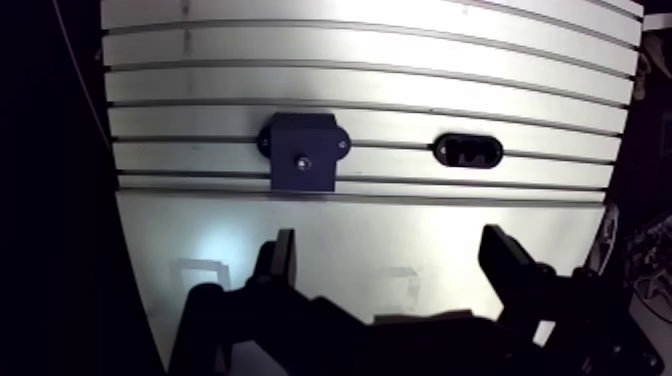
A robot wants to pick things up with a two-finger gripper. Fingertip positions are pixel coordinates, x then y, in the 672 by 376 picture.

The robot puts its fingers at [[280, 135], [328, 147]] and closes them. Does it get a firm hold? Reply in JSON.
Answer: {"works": false, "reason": "too_narrow"}

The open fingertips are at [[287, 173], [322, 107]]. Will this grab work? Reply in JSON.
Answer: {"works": false, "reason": "finger_hits_object"}

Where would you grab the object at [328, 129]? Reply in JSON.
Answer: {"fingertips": [[265, 152], [342, 153]]}

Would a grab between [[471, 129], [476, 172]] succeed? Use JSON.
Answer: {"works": true}

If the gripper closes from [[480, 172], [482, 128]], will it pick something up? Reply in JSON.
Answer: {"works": true}

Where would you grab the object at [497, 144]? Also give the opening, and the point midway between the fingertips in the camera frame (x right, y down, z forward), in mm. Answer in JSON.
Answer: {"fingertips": [[470, 170], [471, 130]], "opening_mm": 58, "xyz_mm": [202, -55, 490]}

